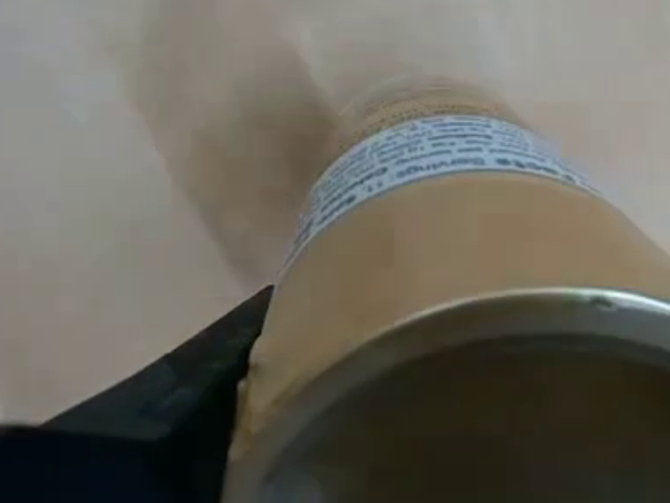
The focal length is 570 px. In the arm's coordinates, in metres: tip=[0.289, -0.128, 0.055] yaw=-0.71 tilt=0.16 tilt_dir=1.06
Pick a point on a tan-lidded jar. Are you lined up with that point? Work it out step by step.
Tan-lidded jar: pixel (508, 385)
Spot straight below the gripper: (448, 321)
Offset right in the image ≈ 0.003 m
Offset up in the image ≈ 0.012 m (measured in the arm's xy plane; from this camera angle, the point appears below the landing spot)
Image right, in the arm's axes = (cos(yaw), sin(yaw)) = (cos(-0.71), sin(-0.71)) = (0.758, -0.652)
Image up, in the arm's axes = (-sin(yaw), cos(yaw)) = (0.652, 0.758)
Move = offset right × image right + offset up × image up = 0.003 × (0.758, -0.652) + 0.012 × (0.652, 0.758) = (0.010, 0.007) m
Target = tip + move = (0.289, -0.128) + (0.010, 0.007) = (0.299, -0.121) m
Distance to move = √(0.010² + 0.007²) = 0.012 m
Lined up (within 0.02 m)? 0.012 < 0.02, so yes
